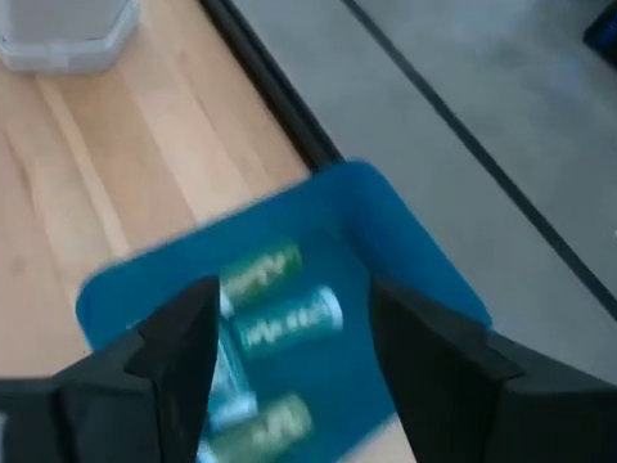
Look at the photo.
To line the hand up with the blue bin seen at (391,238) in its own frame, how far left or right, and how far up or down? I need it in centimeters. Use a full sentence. In the end effector's frame, pointing the fingers straight at the blue bin seen at (391,238) calls for a shift of 8 cm to the right and 4 cm down.
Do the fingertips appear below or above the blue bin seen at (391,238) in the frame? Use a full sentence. In the frame, the fingertips are below the blue bin seen at (391,238).
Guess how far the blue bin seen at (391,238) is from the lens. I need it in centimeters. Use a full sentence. The blue bin seen at (391,238) sits 26 cm from the camera.
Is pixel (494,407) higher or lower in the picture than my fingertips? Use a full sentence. Pixel (494,407) is lower in the picture.
